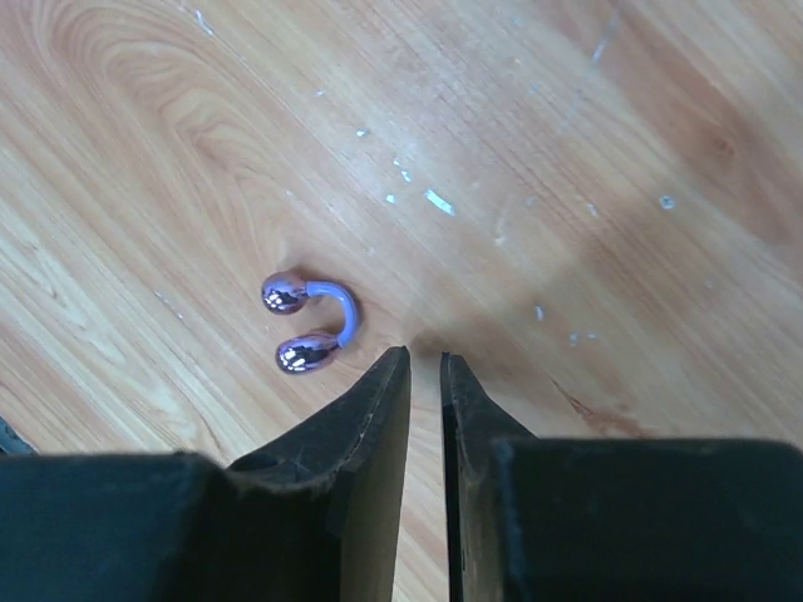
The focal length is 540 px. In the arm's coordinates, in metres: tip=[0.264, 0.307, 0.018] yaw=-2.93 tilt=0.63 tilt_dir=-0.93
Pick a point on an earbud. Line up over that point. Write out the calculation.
Earbud: pixel (308, 351)
Where the gripper would land: (429, 355)
Error right in the picture ≈ -0.034 m
Error up in the picture ≈ 0.001 m
Picture right, in the arm's axes = (cos(yaw), sin(yaw)) = (cos(-2.93), sin(-2.93)) = (-0.978, -0.210)
Picture up, in the arm's axes = (-sin(yaw), cos(yaw)) = (0.210, -0.978)
Move = error right × picture right + error up × picture up = -0.034 × (-0.978, -0.210) + 0.001 × (0.210, -0.978) = (0.033, 0.006) m
Target = tip + move = (0.264, 0.307) + (0.033, 0.006) = (0.297, 0.313) m
Distance to move = √(0.033² + 0.006²) = 0.034 m
Lined up before moving (within 0.02 m)? 0.034 ≥ 0.02, so no
